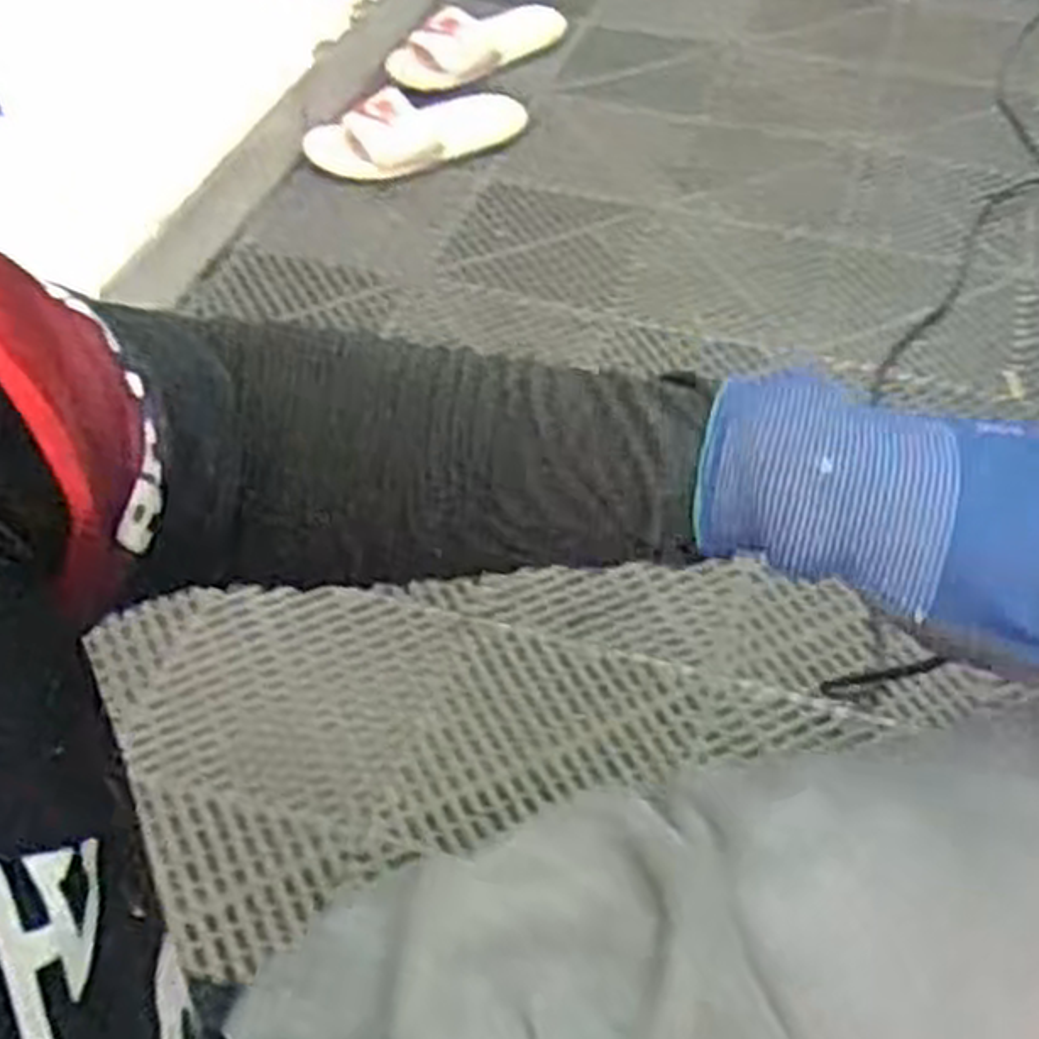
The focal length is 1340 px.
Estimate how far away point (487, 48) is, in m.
1.611
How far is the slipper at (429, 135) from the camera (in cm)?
150.3
